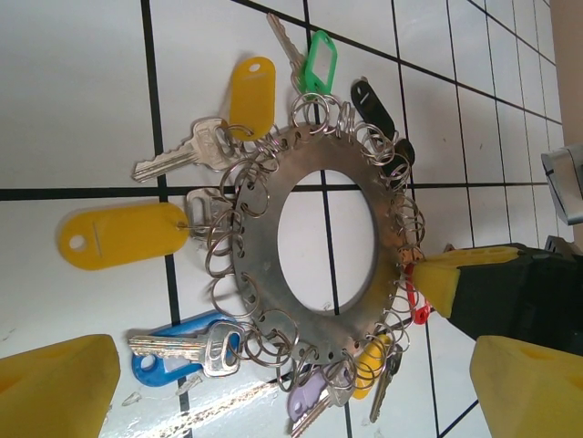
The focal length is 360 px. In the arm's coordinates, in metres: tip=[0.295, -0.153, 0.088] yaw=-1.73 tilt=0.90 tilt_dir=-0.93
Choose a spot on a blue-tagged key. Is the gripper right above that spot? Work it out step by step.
Blue-tagged key: at (178, 351)
Spot straight below the gripper: (170, 320)
Gap right in the picture ~ 0.004 m
Gap up in the picture ~ -0.014 m
Picture right, in the arm's axes = (cos(yaw), sin(yaw)) = (cos(-1.73), sin(-1.73)) = (-0.159, -0.987)
Picture up, in the arm's axes = (-sin(yaw), cos(yaw)) = (0.987, -0.159)
Move = gap right * picture right + gap up * picture up = 0.004 * (-0.159, -0.987) + (-0.014) * (0.987, -0.159) = (-0.014, -0.002) m
Target = tip + move = (0.295, -0.153) + (-0.014, -0.002) = (0.281, -0.155) m
Length of the move = sqrt((-0.014)**2 + (-0.002)**2) = 0.014 m
Lined up (within 0.02 m)? 0.014 < 0.02, so yes
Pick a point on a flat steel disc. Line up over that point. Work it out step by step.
Flat steel disc: at (273, 301)
Spot straight below the gripper: (170, 320)
Gap right in the picture ~ 0.054 m
Gap up in the picture ~ 0.006 m
Picture right, in the arm's axes = (cos(yaw), sin(yaw)) = (cos(-1.73), sin(-1.73)) = (-0.159, -0.987)
Picture up, in the arm's axes = (-sin(yaw), cos(yaw)) = (0.987, -0.159)
Move = gap right * picture right + gap up * picture up = 0.054 * (-0.159, -0.987) + 0.006 * (0.987, -0.159) = (-0.003, -0.054) m
Target = tip + move = (0.295, -0.153) + (-0.003, -0.054) = (0.292, -0.207) m
Length of the move = sqrt((-0.003)**2 + (-0.054)**2) = 0.054 m
Lined up before moving (within 0.02 m)? 0.054 >= 0.02, so no
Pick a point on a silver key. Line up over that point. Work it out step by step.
Silver key: at (182, 155)
Spot straight below the gripper: (170, 320)
Gap right in the picture ~ 0.001 m
Gap up in the picture ~ 0.072 m
Picture right, in the arm's axes = (cos(yaw), sin(yaw)) = (cos(-1.73), sin(-1.73)) = (-0.159, -0.987)
Picture up, in the arm's axes = (-sin(yaw), cos(yaw)) = (0.987, -0.159)
Move = gap right * picture right + gap up * picture up = 0.001 * (-0.159, -0.987) + 0.072 * (0.987, -0.159) = (0.071, -0.012) m
Target = tip + move = (0.295, -0.153) + (0.071, -0.012) = (0.366, -0.165) m
Length of the move = sqrt(0.071**2 + (-0.012)**2) = 0.072 m
Lined up before moving (within 0.02 m)? 0.072 >= 0.02, so no
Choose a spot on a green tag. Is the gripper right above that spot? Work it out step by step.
Green tag: at (319, 62)
Spot straight below the gripper: (170, 320)
Gap right in the picture ~ 0.084 m
Gap up in the picture ~ 0.149 m
Picture right, in the arm's axes = (cos(yaw), sin(yaw)) = (cos(-1.73), sin(-1.73)) = (-0.159, -0.987)
Picture up, in the arm's axes = (-sin(yaw), cos(yaw)) = (0.987, -0.159)
Move = gap right * picture right + gap up * picture up = 0.084 * (-0.159, -0.987) + 0.149 * (0.987, -0.159) = (0.134, -0.107) m
Target = tip + move = (0.295, -0.153) + (0.134, -0.107) = (0.429, -0.260) m
Length of the move = sqrt(0.134**2 + (-0.107)**2) = 0.171 m
Lined up (within 0.02 m)? 0.171 >= 0.02, so no
